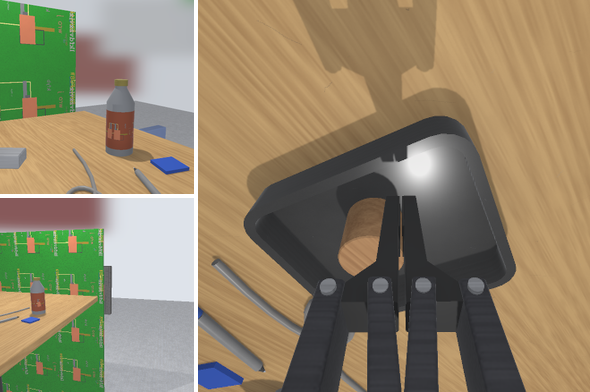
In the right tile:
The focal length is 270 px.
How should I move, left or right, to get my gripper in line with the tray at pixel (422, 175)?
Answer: right
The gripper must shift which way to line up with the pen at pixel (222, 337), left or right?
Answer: left
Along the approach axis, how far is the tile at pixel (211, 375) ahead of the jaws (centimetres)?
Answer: 3.8 centimetres
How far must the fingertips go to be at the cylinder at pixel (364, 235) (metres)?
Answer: 0.040 metres
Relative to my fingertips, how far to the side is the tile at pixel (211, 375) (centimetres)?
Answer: left by 23.1 centimetres
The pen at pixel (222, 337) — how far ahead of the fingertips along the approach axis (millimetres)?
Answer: 39 millimetres
